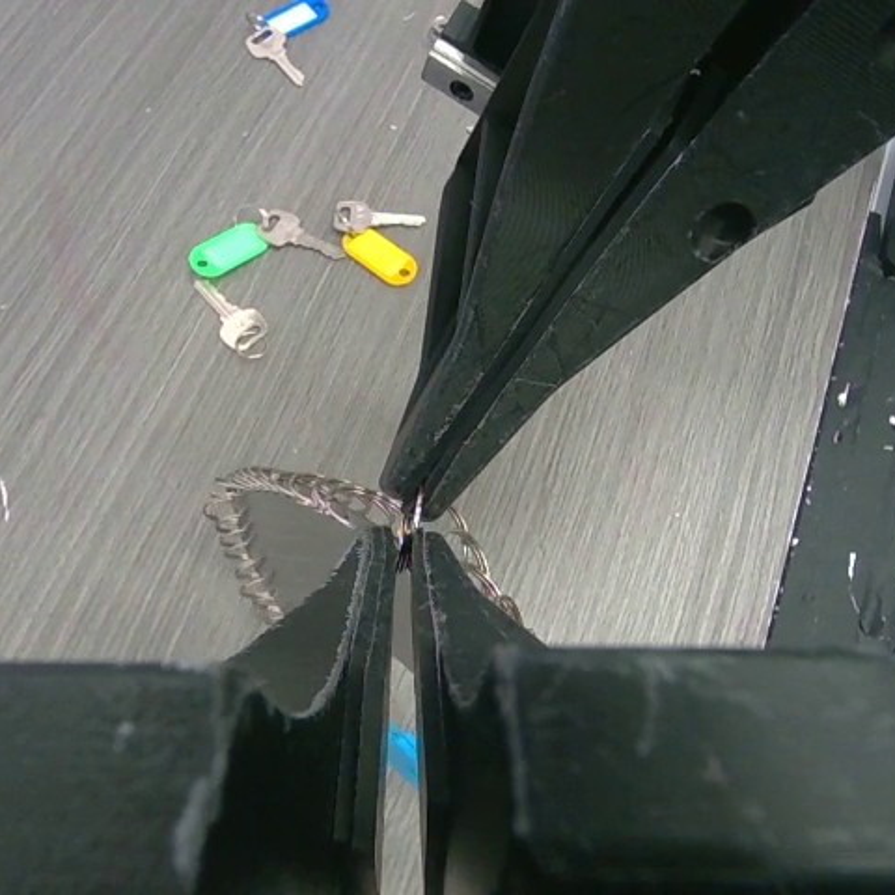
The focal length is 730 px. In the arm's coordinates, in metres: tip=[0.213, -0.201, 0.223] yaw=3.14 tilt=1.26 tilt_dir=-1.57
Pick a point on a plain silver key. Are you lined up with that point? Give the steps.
Plain silver key: pixel (267, 41)
Where the gripper would land if it went straight down: (403, 654)
Offset right in the image ≈ -0.088 m
Offset up in the image ≈ 0.381 m
Image right, in the arm's axes = (cos(yaw), sin(yaw)) = (cos(3.14), sin(3.14)) = (-1.000, 0.002)
Image up, in the arm's axes = (-sin(yaw), cos(yaw)) = (-0.002, -1.000)
Move = offset right * image right + offset up * image up = -0.088 * (-1.000, 0.002) + 0.381 * (-0.002, -1.000) = (0.087, -0.381) m
Target = tip + move = (0.213, -0.201) + (0.087, -0.381) = (0.300, -0.582) m
Distance to move = sqrt(0.087^2 + (-0.381)^2) = 0.391 m
Lined up (within 0.02 m)? 0.391 >= 0.02, so no
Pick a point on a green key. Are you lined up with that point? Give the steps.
Green key: pixel (241, 243)
Where the gripper would land if it went straight down: (403, 654)
Offset right in the image ≈ -0.091 m
Offset up in the image ≈ 0.223 m
Image right, in the arm's axes = (cos(yaw), sin(yaw)) = (cos(3.14), sin(3.14)) = (-1.000, 0.002)
Image up, in the arm's axes = (-sin(yaw), cos(yaw)) = (-0.002, -1.000)
Move = offset right * image right + offset up * image up = -0.091 * (-1.000, 0.002) + 0.223 * (-0.002, -1.000) = (0.091, -0.223) m
Target = tip + move = (0.213, -0.201) + (0.091, -0.223) = (0.304, -0.424) m
Distance to move = sqrt(0.091^2 + (-0.223)^2) = 0.241 m
Lined up (within 0.02 m)? 0.241 >= 0.02, so no
